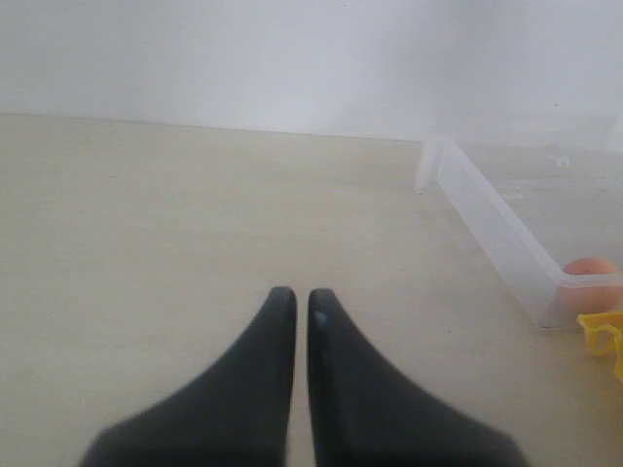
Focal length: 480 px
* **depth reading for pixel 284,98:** 65.8 centimeters.
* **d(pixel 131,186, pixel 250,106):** 21.4 centimeters.
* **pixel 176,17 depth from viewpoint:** 59.8 centimeters.
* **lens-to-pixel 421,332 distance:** 36.7 centimeters.
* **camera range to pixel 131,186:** 52.8 centimeters.
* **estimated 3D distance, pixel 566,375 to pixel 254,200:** 32.5 centimeters.
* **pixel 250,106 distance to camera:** 66.7 centimeters.
